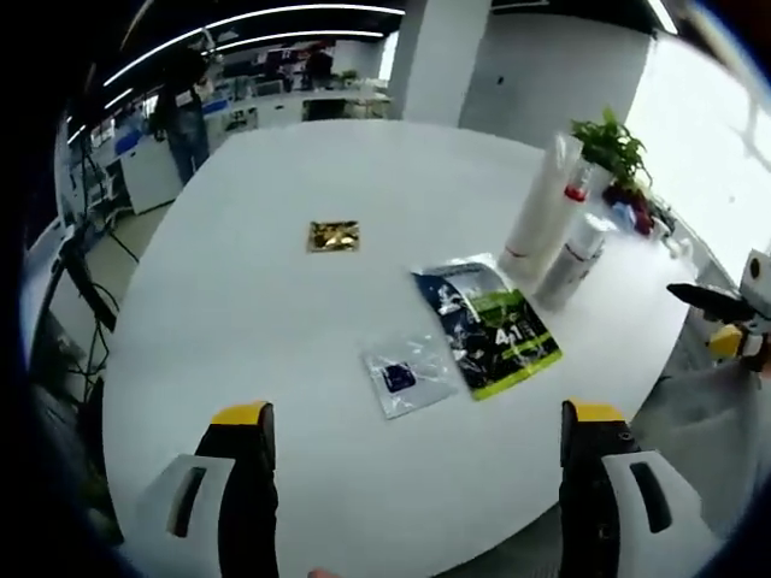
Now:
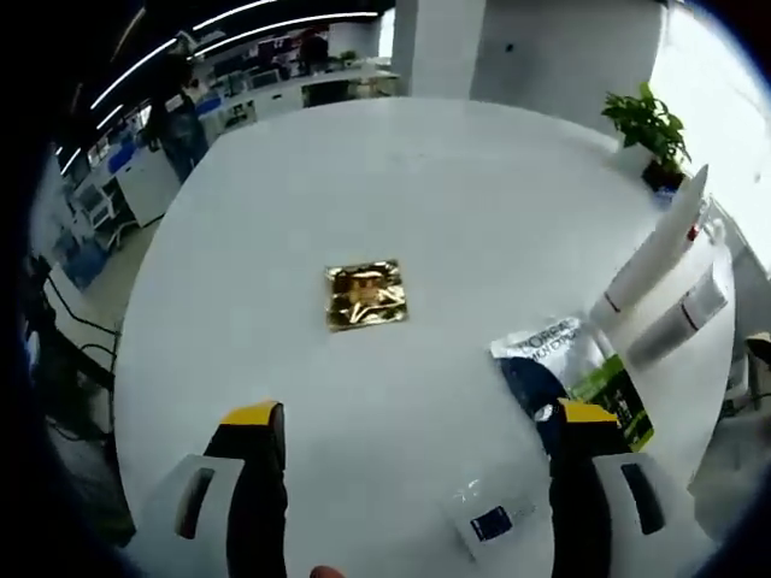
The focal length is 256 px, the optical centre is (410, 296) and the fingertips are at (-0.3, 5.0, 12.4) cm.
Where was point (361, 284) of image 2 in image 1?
[332, 229]
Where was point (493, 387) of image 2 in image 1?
[408, 289]
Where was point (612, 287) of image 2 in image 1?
[509, 236]
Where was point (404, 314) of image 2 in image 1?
[356, 247]
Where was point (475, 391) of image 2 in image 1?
[395, 290]
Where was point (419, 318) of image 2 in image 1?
[366, 249]
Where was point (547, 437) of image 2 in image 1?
[448, 325]
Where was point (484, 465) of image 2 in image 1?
[396, 333]
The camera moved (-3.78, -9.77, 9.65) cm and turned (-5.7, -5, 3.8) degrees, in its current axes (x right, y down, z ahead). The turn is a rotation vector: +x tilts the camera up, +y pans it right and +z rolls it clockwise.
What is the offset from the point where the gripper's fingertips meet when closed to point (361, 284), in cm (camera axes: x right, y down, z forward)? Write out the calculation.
Match in image 1: (332, 229)
Lens distortion: too large to triangulate
Depth by eye ≈ 20.9 cm
Right of the camera = (x − centre x) × depth ÷ focal length = (361 − 410) × 20.9 ÷ 256 = -4.0 cm
Down from the camera = (y − centre y) × depth ÷ focal length = (284 − 296) × 20.9 ÷ 256 = -1.0 cm
From the fingertips = (right, down, depth) − fingertips = (-4.0, -1.0, 20.9) − (-0.3, 5.0, 12.4) = (-3.7, -6.0, 8.5) cm
Would closing now pinch that exact spot? no
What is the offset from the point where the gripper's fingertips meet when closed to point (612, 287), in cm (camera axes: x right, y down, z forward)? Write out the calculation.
Match in image 1: (509, 236)
Lens distortion: noticeable, but triangulation still works here
Corrected for the turn = (509, 236) rotated by (5.7, 5, -3.8) degrees = (534, 198)
Shift in y = 198 − 287 = -89 px
Pixels from centre = 198 − 296 = -98 px
Depth = (focal length × move down − pixels from centre × move ahead) ÷ shift = (256 × (-9.77) − (-98) × 9.65) ÷ (-89) = (-2501.12 − (-945.7)) ÷ (-89) = -1555.42 ÷ (-89) = 17.5 cm
Right of the camera ≈ 18.1 cm
Down from the camera ≈ -0.8 cm
From the fingertips = (right, down, depth) − fingertips = (18.1, -0.8, 17.5) − (-0.3, 5.0, 12.4) = (18.4, -5.8, 5.1) cm
Would closing now pinch that exact spot? no
